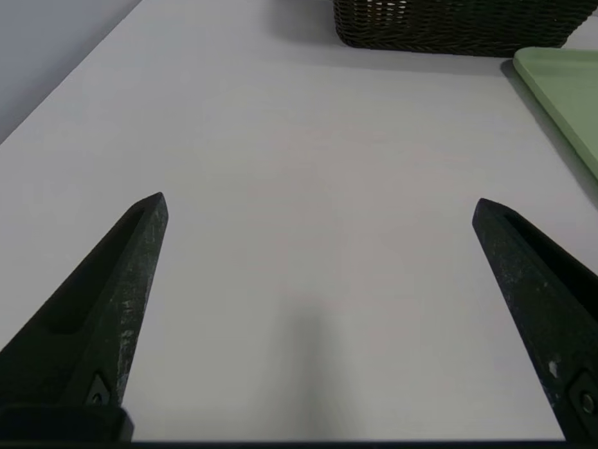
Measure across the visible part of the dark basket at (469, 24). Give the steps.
Actual size ≈ 24.0 cm
Edge pixels: (335, 21), (583, 21)
Size in pixels = 583 − 335 = 248 px
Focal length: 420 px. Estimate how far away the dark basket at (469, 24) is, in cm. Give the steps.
Distance = focal length × actual size / size in pixels = 420 × 24.0 / 248 = 40.6 cm
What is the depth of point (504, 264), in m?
0.107
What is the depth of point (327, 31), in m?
0.474
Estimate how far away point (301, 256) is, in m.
0.231
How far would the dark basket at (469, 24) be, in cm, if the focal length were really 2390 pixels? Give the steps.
Distance = focal length × actual size / size in pixels = 2390 × 24.0 / 248 = 231.3 cm
